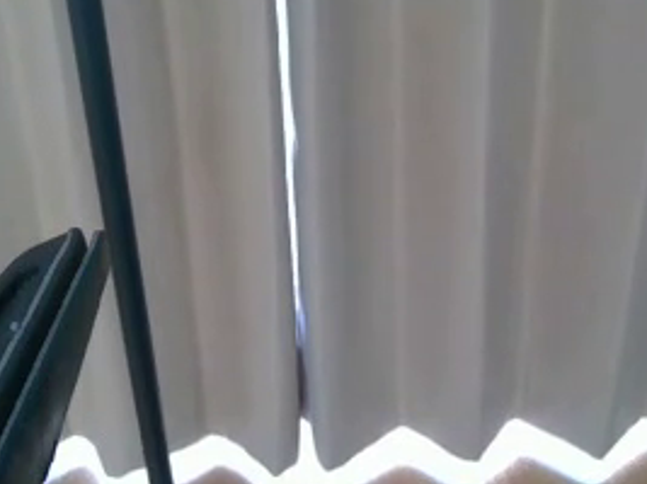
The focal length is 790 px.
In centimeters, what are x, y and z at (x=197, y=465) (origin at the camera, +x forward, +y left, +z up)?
(105.7, 17.1, -30.3)

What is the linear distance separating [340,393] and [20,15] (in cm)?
56.1

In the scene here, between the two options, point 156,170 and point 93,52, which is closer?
point 93,52

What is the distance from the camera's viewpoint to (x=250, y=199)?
2.868 ft

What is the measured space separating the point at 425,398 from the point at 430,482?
116 millimetres

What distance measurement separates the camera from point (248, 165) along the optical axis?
85.6 cm

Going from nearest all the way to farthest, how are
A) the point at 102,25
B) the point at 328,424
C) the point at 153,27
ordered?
the point at 102,25 → the point at 153,27 → the point at 328,424

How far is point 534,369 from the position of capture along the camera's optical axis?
995mm

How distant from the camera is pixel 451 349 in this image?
96.5 centimetres

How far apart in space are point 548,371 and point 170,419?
0.495 metres

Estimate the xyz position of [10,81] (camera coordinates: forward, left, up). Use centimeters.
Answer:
(83.4, 32.5, 16.8)

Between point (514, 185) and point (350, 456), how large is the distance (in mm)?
427

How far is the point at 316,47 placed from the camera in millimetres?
788

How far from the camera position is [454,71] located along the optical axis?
31.62 inches

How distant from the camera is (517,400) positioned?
3.361 feet

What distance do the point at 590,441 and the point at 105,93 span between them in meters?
0.783

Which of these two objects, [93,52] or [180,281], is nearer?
[93,52]

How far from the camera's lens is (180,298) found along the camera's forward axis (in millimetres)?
962

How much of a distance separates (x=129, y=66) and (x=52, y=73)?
3.00 inches

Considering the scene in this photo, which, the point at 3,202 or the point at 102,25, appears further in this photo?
the point at 3,202

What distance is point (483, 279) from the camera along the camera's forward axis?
0.904 m

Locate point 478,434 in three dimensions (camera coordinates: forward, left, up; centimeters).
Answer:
(101.7, -20.1, -25.0)

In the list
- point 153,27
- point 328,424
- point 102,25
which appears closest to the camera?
point 102,25
